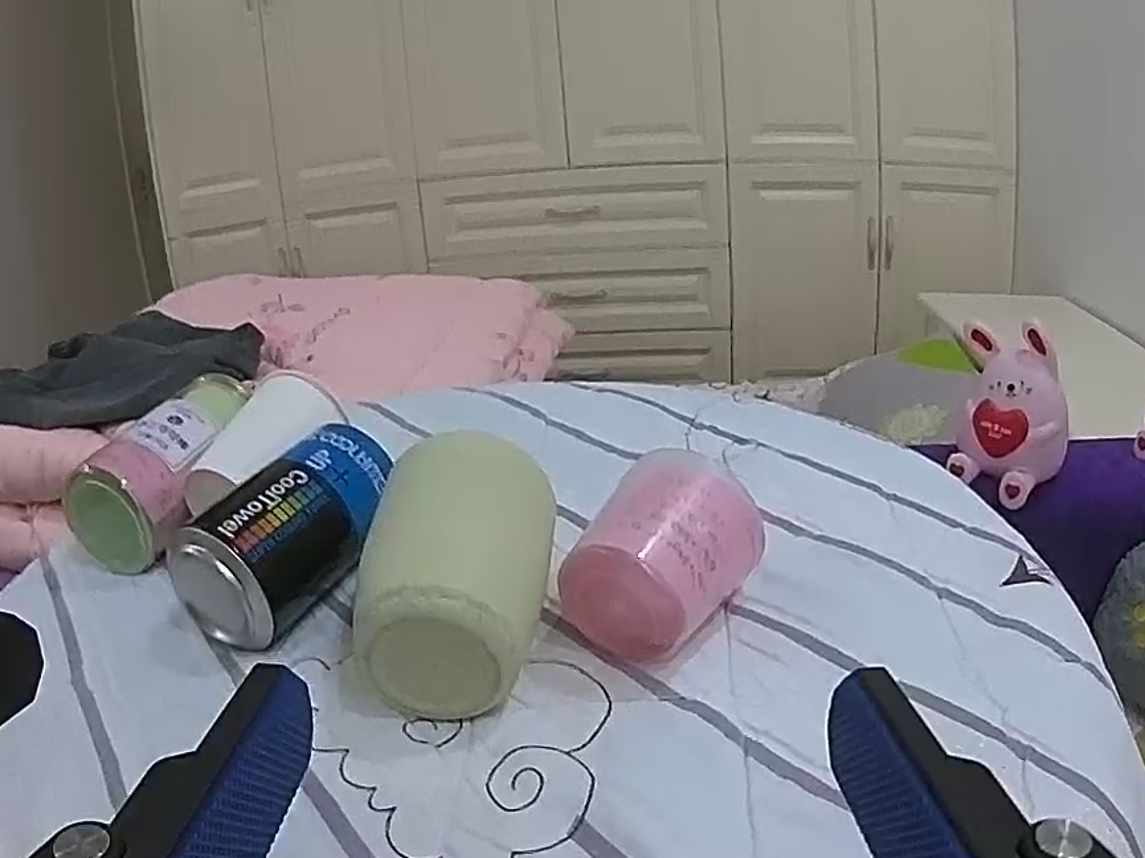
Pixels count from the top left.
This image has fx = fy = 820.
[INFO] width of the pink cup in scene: 5.8 cm
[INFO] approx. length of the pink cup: 8.7 cm
